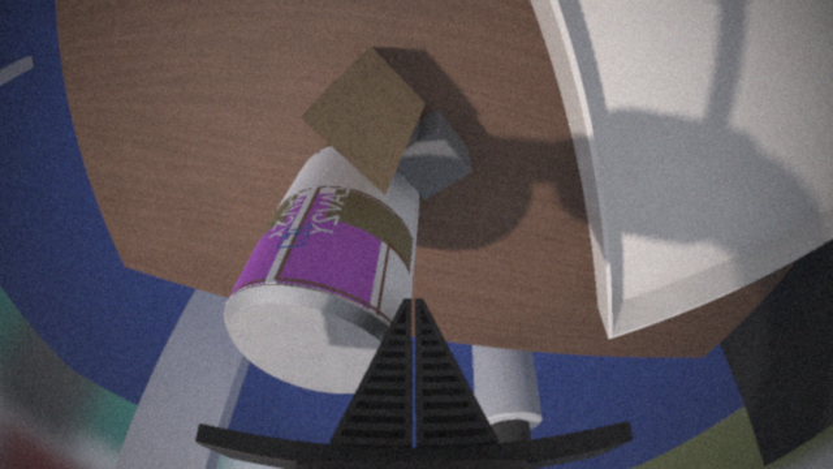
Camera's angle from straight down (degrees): 40
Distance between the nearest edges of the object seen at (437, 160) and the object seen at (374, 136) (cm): 0.5
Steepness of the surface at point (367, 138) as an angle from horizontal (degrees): 77
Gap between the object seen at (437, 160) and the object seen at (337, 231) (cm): 0.5
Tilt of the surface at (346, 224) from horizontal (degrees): 90
